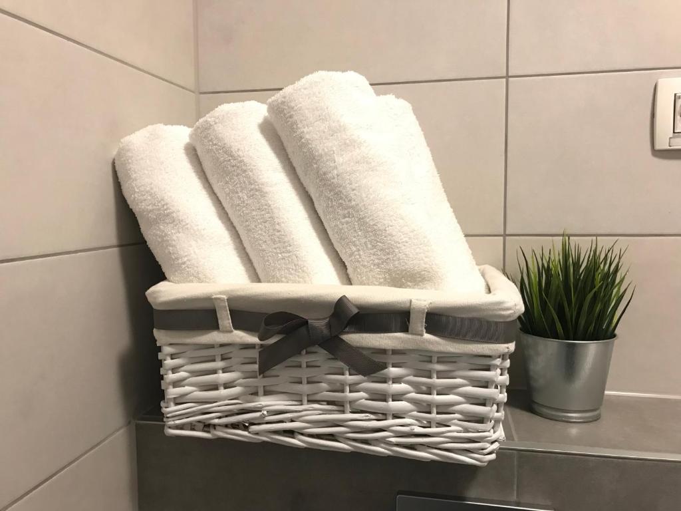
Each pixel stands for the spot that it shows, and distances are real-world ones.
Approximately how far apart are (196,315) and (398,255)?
24 cm

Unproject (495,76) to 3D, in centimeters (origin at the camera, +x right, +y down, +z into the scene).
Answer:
(24, -28, 81)

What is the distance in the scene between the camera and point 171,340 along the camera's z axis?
0.60 metres

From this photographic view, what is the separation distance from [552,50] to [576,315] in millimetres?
401

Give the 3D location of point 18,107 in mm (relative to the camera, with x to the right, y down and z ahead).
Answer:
(-321, -148, 523)

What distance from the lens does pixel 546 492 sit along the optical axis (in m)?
0.62

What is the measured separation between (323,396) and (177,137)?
39cm

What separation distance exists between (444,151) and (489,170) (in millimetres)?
76

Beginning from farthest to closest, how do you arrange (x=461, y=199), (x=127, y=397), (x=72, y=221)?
1. (x=461, y=199)
2. (x=127, y=397)
3. (x=72, y=221)

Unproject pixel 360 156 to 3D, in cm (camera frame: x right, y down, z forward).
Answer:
(2, -11, 59)

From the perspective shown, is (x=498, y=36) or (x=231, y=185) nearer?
(x=231, y=185)

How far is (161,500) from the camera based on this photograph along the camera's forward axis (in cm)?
71

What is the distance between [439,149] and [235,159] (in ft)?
1.16

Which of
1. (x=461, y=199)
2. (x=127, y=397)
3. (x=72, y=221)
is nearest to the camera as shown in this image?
(x=72, y=221)

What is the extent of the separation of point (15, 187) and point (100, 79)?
20 cm

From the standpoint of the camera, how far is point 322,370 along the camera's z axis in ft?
1.88

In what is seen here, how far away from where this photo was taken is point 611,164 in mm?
789

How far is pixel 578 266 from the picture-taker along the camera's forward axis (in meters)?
0.72

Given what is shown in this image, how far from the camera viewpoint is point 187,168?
0.68 m

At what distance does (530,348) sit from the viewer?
715 mm

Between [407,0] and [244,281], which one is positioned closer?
[244,281]

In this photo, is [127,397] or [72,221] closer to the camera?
[72,221]

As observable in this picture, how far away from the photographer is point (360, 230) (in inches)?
22.7
